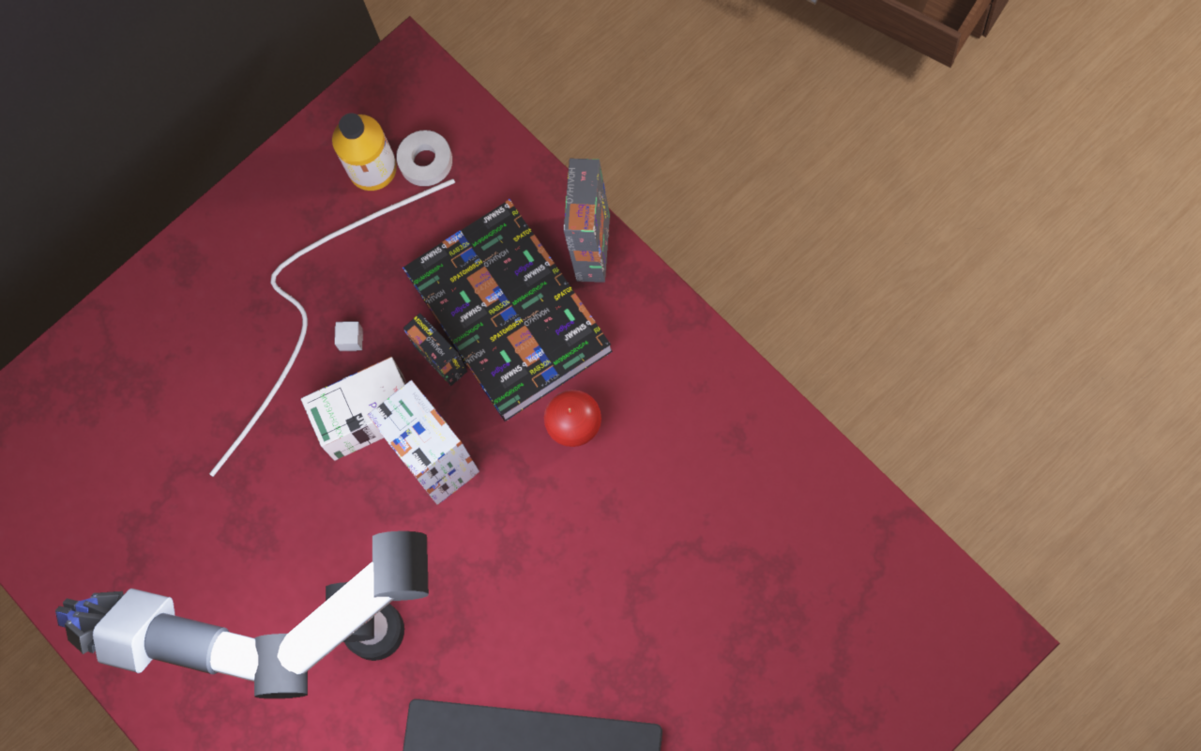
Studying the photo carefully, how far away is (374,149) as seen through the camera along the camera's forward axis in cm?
220.7

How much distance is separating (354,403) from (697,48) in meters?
1.31

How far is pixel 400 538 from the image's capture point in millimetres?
1724

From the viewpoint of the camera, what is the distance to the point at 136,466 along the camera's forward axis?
2.21 metres

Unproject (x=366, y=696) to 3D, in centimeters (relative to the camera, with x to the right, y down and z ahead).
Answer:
(-28.2, 38.6, 211.1)

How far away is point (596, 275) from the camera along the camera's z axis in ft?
7.27

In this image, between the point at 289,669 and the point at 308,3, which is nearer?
the point at 289,669

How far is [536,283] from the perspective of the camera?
2213mm

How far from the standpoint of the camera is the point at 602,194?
7.072 feet

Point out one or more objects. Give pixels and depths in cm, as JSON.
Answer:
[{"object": "box", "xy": [424, 442], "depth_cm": 203.3}]

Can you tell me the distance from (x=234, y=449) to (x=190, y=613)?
0.692 feet

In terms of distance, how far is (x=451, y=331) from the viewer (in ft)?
7.23

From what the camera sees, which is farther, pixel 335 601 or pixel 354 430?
pixel 354 430

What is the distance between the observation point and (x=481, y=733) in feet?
6.81

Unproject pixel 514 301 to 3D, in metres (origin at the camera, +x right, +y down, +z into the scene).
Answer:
(-0.108, -0.093, 2.208)

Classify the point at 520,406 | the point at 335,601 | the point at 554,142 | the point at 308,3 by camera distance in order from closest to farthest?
the point at 335,601
the point at 520,406
the point at 308,3
the point at 554,142

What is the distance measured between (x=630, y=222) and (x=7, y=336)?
1089 millimetres

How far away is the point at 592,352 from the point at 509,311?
120mm
